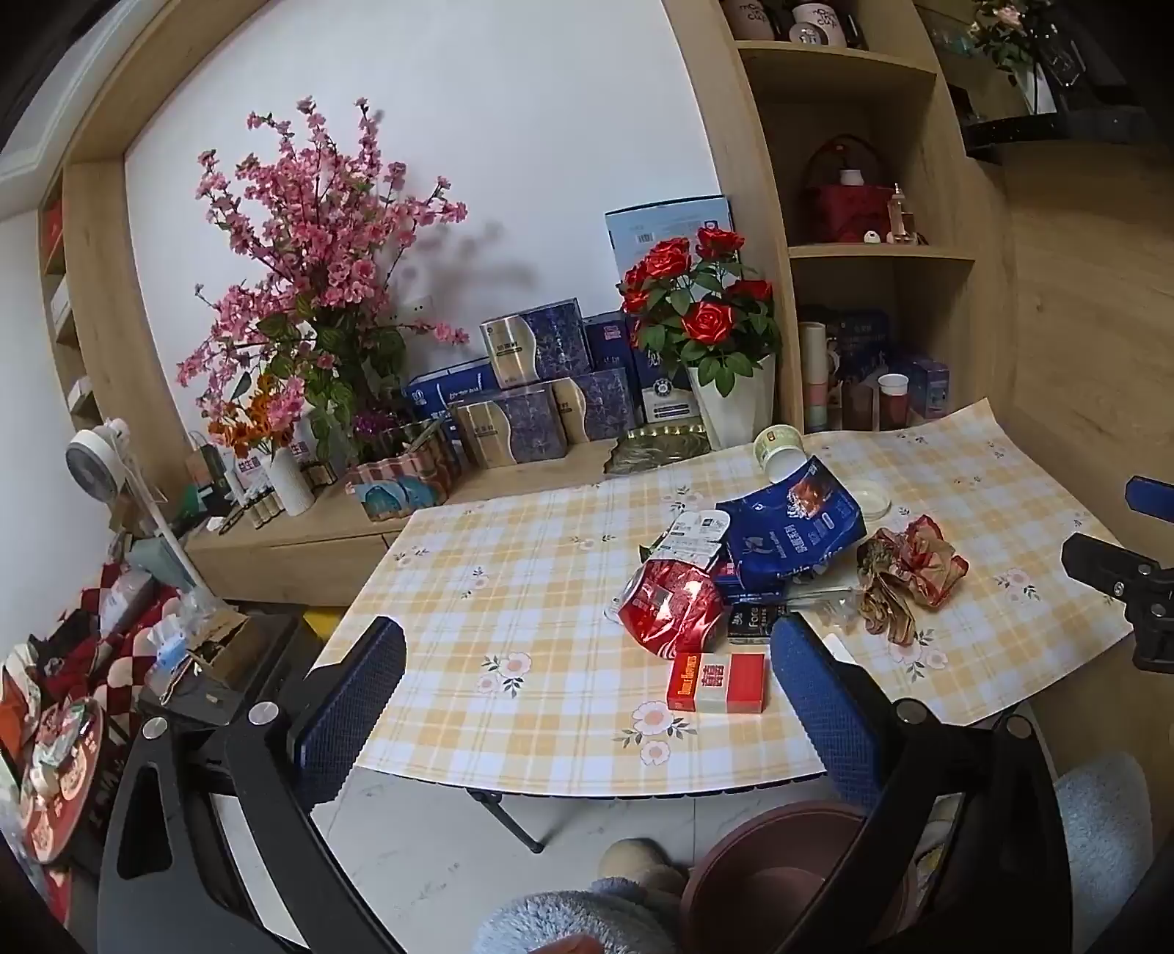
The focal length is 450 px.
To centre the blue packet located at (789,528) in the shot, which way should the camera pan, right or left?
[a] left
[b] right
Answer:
b
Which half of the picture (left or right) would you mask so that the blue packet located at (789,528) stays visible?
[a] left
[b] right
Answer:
a
